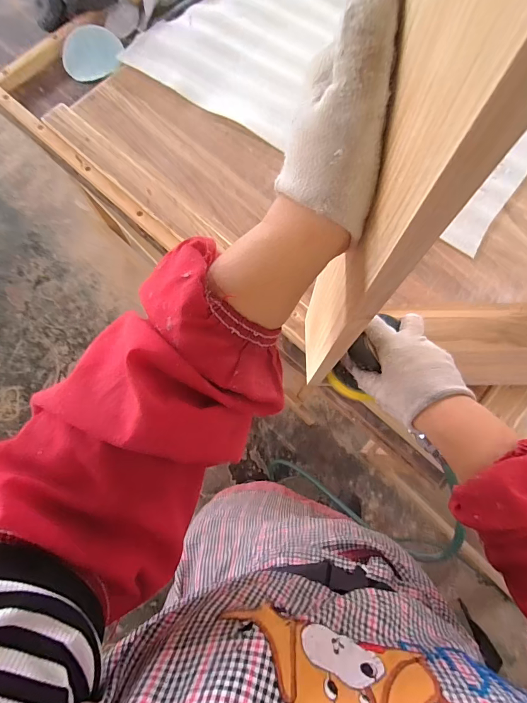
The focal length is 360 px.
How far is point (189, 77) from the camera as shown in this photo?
2.213ft

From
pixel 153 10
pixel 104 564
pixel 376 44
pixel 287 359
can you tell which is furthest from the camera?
pixel 153 10

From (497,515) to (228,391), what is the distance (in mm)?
243

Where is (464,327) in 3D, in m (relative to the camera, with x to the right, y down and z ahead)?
(0.291, -0.035, 0.529)

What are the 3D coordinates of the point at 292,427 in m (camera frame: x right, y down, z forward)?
(0.107, 0.284, 1.364)

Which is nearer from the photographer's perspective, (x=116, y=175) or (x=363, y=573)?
(x=363, y=573)

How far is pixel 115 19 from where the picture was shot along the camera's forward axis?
28.52 inches

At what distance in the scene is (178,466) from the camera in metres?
0.22

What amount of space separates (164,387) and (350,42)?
0.17m

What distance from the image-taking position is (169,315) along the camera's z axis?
0.18 metres

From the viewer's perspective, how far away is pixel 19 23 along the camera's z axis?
75.8 cm

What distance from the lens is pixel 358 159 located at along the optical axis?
16.1cm

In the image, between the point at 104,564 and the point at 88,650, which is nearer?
the point at 88,650

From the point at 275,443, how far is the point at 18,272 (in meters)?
1.27

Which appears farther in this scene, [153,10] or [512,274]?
[153,10]

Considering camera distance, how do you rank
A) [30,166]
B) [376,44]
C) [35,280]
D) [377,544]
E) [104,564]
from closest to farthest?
[376,44] < [104,564] < [377,544] < [35,280] < [30,166]

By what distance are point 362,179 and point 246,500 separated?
57.9 centimetres

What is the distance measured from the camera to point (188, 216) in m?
0.58

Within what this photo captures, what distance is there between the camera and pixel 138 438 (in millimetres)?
181

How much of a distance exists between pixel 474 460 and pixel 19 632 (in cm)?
32.6

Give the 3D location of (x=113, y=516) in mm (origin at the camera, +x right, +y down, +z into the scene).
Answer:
(-81, 89, 197)

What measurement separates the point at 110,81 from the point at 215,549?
82.1cm

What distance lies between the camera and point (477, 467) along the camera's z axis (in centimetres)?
31.0
